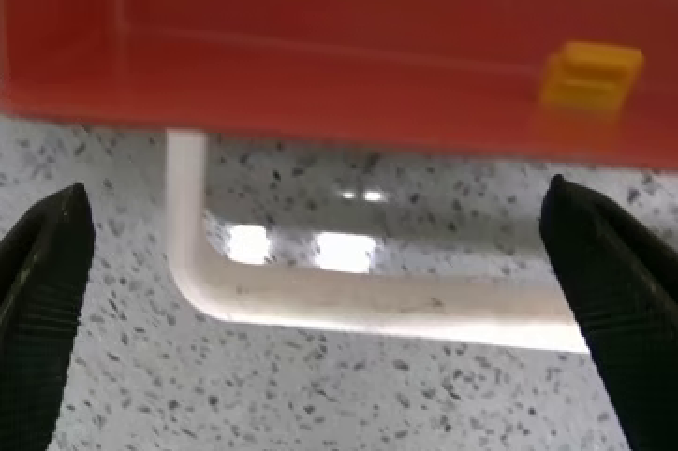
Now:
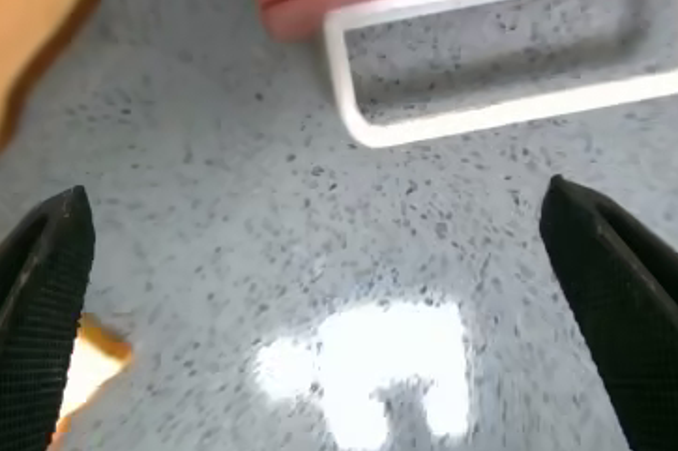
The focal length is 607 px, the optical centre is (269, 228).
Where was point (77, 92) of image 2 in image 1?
out of view
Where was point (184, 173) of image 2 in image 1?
out of view
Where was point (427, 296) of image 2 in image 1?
out of view
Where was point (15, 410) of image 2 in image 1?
on the gripper
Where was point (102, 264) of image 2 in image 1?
out of view
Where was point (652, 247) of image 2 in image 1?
on the gripper
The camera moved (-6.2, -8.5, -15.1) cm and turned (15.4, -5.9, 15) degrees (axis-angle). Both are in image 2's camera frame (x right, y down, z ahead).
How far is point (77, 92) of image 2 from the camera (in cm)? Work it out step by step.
Match in image 1: out of view, so can't triangulate
Depth ≈ 28.2 cm
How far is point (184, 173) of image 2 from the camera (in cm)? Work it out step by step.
Match in image 1: out of view, so can't triangulate
Depth ≈ 28.6 cm
